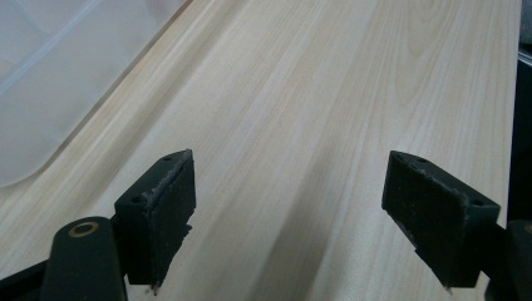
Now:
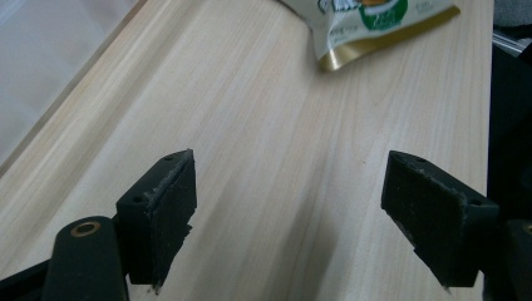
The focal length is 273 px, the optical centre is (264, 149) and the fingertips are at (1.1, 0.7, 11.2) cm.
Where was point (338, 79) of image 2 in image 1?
[368, 80]
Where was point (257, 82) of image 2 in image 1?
[293, 78]
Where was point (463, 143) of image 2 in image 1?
[486, 147]
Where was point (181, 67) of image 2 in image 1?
[223, 61]
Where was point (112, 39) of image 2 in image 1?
[162, 33]
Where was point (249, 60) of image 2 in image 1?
[285, 58]
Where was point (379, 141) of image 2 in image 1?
[405, 139]
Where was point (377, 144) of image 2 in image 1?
[403, 142]
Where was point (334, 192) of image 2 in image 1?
[360, 185]
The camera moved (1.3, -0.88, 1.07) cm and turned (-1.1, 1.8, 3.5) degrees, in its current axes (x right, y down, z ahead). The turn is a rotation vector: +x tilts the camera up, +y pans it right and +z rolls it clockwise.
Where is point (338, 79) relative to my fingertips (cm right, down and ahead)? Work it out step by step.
In image 1: (368, 80)
Lens distortion: small
With the camera's turn undone = (368, 80) rotated by (1.1, -1.8, -3.5) degrees = (354, 69)
Disparity in x = 354 - 338 = 16 px
Pixels from centre = 354 - 264 = 90 px
Depth = (focal length × move right - pixels from centre × move ahead) / disparity = (273 × 1.3 - 90 × 1.07) / 16 = (354.9 - 96.3) / 16 = 258.6 / 16 = 16.2 cm
Right of the camera = (x - centre x) × depth / focal length = (338 - 264) × 16.2 / 273 = 4.4 cm
Down from the camera = (y - centre y) × depth / focal length = (79 - 149) × 16.2 / 273 = -4.2 cm
From the fingertips = (right, down, depth) - fingertips = (4.4, -4.2, 16.2) - (1.1, 0.7, 11.2) = (3.3, -4.9, 5.0) cm
Would the fingertips close on that exact spot? no
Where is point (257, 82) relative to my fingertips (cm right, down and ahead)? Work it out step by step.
In image 1: (293, 78)
Lens distortion: small
With the camera's turn undone = (293, 78) rotated by (1.1, -1.8, -3.5) degrees = (280, 71)
Disparity in x = 280 - 257 = 23 px
Pixels from centre = 280 - 264 = 16 px
Depth = (focal length × move right - pixels from centre × move ahead) / disparity = (273 × 1.3 - 16 × 1.07) / 23 = (354.9 - 17.12) / 23 = 337.78 / 23 = 14.7 cm
Right of the camera = (x - centre x) × depth / focal length = (257 - 264) × 14.7 / 273 = -0.4 cm
Down from the camera = (y - centre y) × depth / focal length = (82 - 149) × 14.7 / 273 = -3.6 cm
From the fingertips = (right, down, depth) - fingertips = (-0.4, -3.6, 14.7) - (1.1, 0.7, 11.2) = (-1.5, -4.3, 3.5) cm
Would the fingertips close on that exact spot? no
